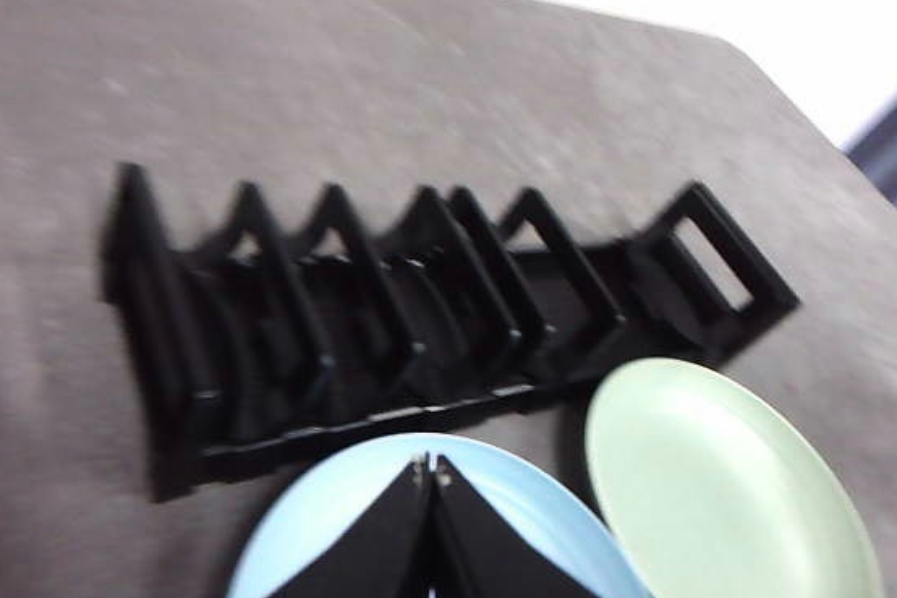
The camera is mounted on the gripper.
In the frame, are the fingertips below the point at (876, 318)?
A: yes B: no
A
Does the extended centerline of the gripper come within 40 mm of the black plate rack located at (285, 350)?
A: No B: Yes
A
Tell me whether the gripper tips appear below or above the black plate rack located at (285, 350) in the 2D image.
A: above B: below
B
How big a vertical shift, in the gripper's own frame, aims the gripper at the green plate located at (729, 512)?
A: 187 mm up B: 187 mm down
B
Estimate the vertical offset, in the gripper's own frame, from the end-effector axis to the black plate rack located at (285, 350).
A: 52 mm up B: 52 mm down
B
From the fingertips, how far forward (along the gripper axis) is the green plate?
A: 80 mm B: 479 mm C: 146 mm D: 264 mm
D
